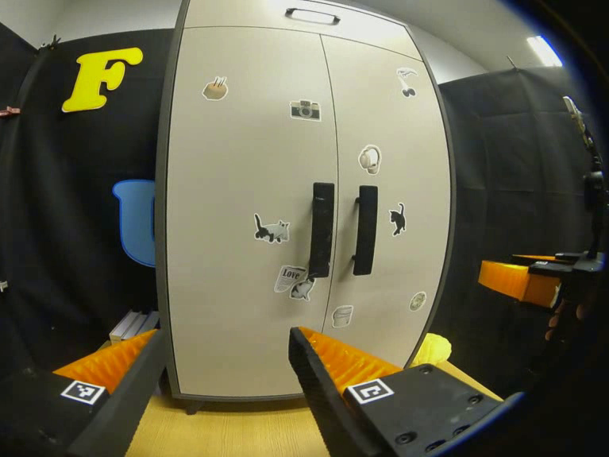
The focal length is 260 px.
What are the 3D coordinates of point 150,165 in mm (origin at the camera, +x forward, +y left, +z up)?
(634, 451, 215)

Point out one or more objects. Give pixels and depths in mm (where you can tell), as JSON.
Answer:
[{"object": "light wooden floor", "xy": [229, 440]}, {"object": "drawer handle", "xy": [313, 15]}, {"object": "beige double-door shoe cabinet", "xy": [244, 186], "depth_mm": 341}]

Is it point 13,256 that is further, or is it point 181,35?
point 13,256

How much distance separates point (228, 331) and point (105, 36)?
1.189 metres

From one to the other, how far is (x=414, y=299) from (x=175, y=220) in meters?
0.460

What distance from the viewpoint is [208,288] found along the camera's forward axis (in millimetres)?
348

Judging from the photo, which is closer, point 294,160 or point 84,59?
point 294,160

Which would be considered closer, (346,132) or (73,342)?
(346,132)

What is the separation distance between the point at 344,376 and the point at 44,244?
0.936m

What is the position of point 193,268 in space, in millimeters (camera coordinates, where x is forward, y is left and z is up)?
(337, 157, -68)

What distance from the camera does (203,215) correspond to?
33.0 centimetres

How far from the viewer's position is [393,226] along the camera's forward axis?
1.373 ft

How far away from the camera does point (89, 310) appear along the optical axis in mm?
602

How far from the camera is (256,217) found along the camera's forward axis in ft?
1.155

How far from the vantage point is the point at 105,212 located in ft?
1.956

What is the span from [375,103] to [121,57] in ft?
2.858

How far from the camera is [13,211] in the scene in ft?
1.314

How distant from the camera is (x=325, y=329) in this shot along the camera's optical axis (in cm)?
41.3
